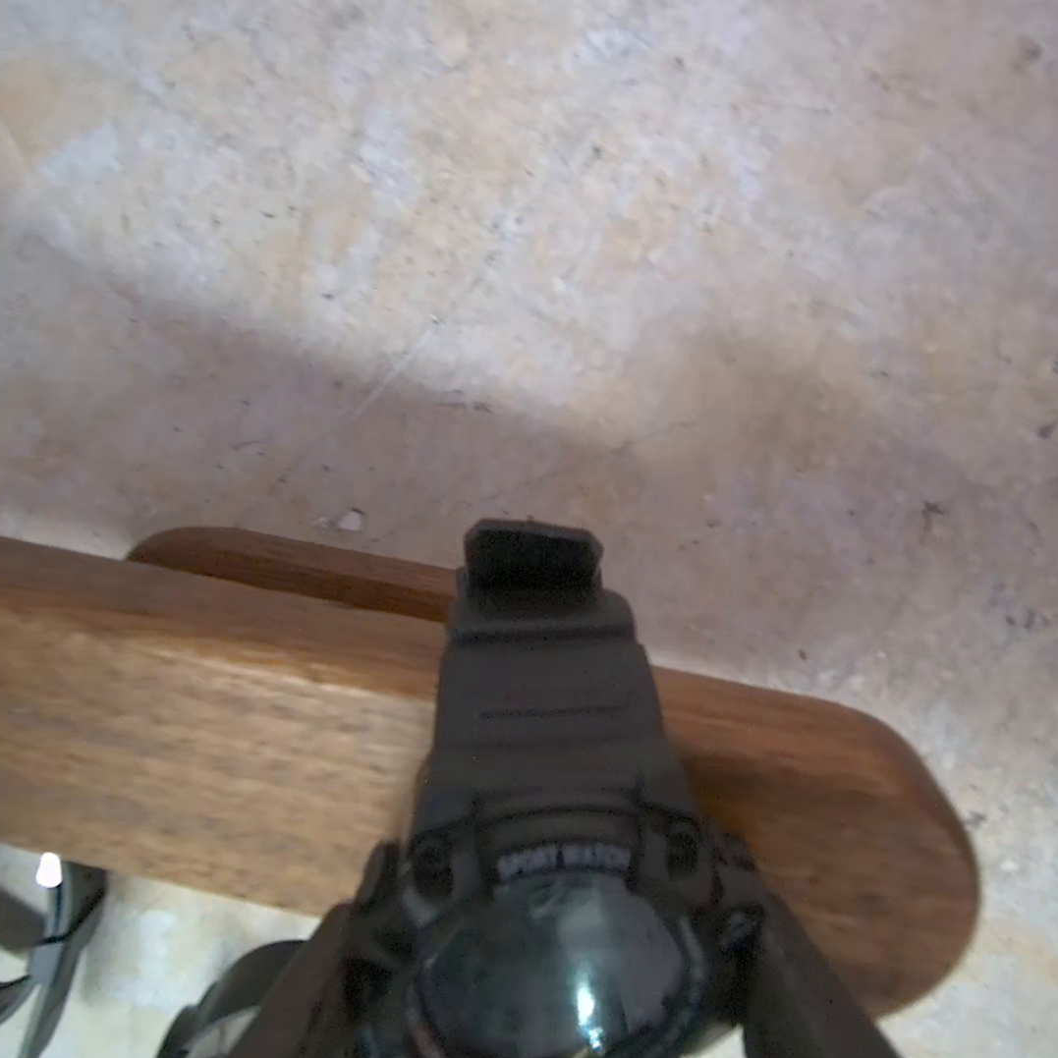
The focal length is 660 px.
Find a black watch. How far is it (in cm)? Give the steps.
Location: (565, 911)
Opposite edges: (419, 789), (763, 893)
Span in pixels = √((763 − 419)² + (893 − 789)²) = 359 px
Real span ≈ 4.5 cm
Depth = focal length × real span / span in pixels = 660 × 4.5 / 359 = 8.3 cm
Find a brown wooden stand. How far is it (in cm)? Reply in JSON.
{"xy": [179, 726], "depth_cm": 10.4}
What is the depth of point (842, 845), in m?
0.098
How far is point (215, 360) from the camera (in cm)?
18.7
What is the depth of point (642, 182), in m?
0.174
